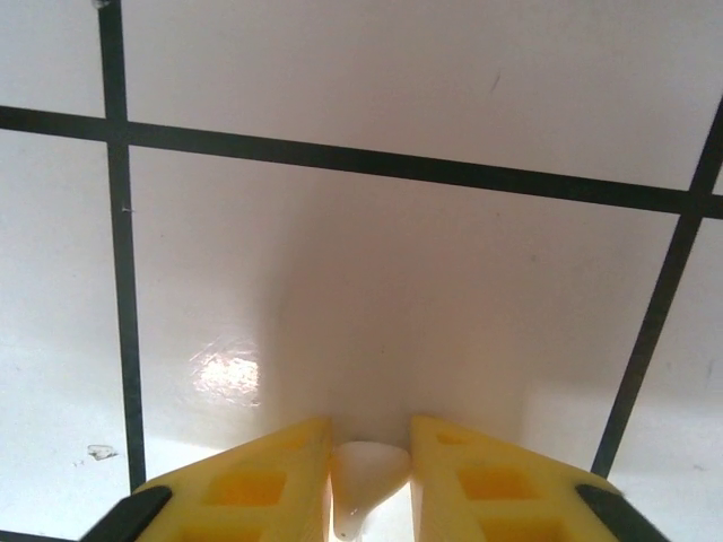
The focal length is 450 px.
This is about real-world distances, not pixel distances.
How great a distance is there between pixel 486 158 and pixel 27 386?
4.11 inches

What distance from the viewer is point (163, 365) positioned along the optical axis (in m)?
0.09

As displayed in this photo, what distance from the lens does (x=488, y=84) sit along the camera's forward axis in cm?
7.1

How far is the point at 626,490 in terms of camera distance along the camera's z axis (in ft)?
0.31

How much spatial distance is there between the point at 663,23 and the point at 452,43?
3.1 cm

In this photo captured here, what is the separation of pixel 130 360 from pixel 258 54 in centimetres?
6.5

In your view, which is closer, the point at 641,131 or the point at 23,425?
the point at 641,131

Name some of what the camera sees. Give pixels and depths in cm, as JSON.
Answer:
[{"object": "white earbud", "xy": [364, 480], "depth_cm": 8.9}]

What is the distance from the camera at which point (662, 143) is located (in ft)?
0.23

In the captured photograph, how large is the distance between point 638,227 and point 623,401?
35mm

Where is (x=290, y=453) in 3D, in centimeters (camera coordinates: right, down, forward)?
(-1.2, 3.0, 7.4)

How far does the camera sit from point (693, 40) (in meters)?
0.07

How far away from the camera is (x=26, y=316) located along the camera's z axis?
90 millimetres

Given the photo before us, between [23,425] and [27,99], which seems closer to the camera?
[27,99]

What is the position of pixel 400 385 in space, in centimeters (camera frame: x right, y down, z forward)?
(0.8, 2.2, 8.9)

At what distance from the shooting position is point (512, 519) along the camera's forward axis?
0.188ft

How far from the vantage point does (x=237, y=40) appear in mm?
71
